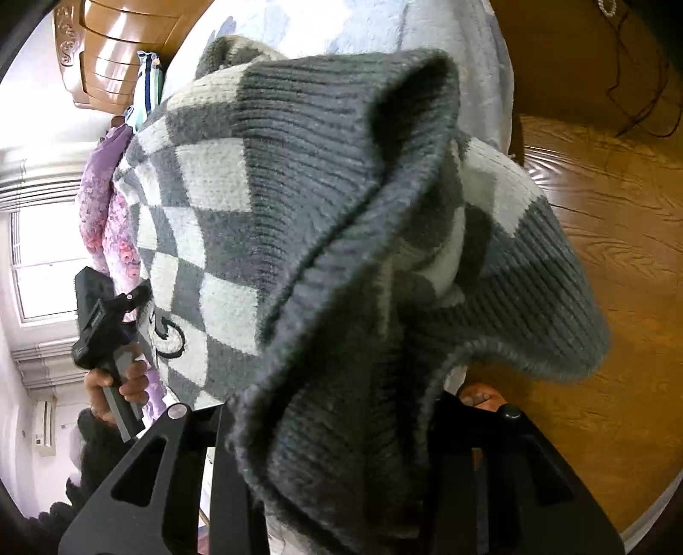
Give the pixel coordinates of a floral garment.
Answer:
[106, 213]

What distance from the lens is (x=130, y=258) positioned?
56.9 cm

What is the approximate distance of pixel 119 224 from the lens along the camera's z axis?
0.547 metres

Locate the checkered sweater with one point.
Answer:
[265, 205]
